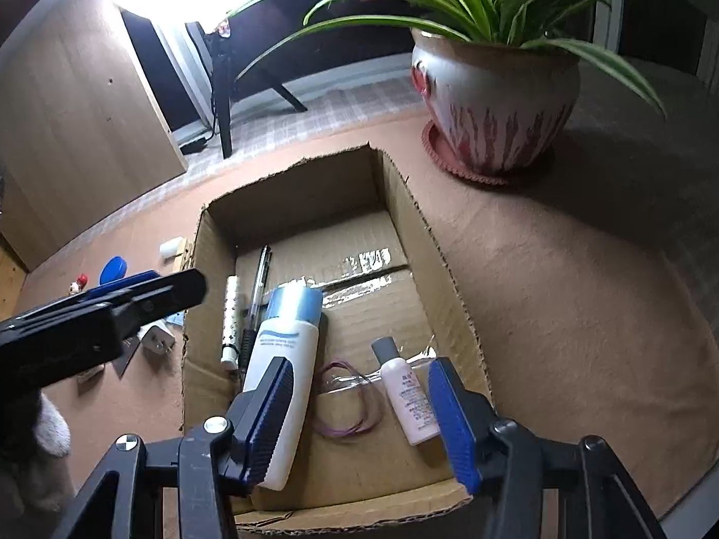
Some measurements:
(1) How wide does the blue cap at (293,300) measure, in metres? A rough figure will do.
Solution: 0.04
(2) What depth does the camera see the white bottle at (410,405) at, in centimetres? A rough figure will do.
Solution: 17
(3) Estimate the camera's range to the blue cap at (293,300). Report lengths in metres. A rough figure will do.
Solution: 0.22
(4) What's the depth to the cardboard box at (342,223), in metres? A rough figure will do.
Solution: 0.29
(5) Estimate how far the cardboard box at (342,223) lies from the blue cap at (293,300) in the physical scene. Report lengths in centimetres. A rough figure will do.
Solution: 10
